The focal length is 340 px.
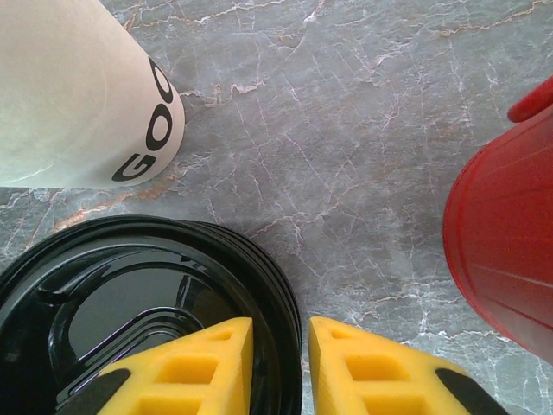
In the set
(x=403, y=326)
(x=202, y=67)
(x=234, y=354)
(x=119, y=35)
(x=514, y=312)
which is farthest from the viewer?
(x=202, y=67)

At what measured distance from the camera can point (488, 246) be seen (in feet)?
0.315

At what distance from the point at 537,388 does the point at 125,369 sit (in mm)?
146

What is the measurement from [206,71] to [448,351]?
16.3cm

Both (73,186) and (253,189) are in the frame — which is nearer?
(73,186)

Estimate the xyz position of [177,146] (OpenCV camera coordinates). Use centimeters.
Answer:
(-4.8, -2.7, 15.9)

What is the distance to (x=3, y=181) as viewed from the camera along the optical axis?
0.100 meters

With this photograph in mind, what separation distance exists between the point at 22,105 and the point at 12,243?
0.137 meters

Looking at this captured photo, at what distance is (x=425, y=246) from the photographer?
0.138 meters

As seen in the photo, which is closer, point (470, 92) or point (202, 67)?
point (470, 92)

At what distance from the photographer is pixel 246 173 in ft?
0.510

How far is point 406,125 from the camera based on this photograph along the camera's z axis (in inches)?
5.61

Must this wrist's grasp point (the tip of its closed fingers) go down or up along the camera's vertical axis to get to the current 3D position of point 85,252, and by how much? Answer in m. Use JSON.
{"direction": "up", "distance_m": 0.021}

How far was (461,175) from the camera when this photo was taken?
131mm

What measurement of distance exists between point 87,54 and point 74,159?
1.32 inches

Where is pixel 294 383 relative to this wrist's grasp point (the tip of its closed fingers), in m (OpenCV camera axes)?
(0.004, 0.017, 0.004)

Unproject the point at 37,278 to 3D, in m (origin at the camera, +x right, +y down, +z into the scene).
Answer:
(-0.068, 0.021, 0.094)

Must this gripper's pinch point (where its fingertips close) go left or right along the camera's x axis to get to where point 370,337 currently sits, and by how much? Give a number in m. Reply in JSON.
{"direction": "right", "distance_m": 0.020}

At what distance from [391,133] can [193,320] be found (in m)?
0.107

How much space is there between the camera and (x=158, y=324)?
0.109 meters

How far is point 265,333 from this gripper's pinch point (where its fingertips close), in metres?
0.008

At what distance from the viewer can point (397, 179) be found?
5.58 inches

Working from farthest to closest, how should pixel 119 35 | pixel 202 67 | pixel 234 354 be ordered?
1. pixel 202 67
2. pixel 119 35
3. pixel 234 354

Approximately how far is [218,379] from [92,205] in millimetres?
143

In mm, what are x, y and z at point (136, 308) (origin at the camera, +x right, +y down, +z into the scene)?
(-46, 33, 108)

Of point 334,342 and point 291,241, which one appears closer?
point 334,342

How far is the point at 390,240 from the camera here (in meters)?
0.141
